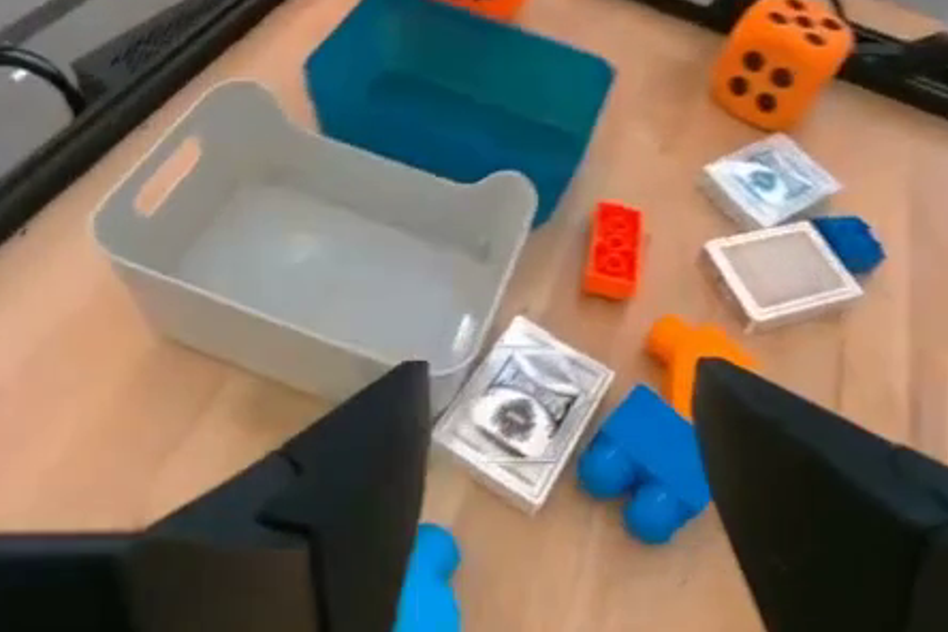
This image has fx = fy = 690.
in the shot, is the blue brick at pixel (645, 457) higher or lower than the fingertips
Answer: lower
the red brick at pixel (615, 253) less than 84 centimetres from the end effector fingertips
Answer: yes
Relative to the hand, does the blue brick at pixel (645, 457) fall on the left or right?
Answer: right
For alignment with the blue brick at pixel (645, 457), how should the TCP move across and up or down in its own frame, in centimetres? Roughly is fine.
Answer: right 7 centimetres / down 16 centimetres
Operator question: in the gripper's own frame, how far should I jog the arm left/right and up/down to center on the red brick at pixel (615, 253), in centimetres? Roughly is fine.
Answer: right 7 centimetres / down 9 centimetres
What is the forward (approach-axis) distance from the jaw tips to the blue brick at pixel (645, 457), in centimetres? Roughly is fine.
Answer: 20 centimetres
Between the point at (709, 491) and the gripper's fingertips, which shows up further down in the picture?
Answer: the point at (709, 491)
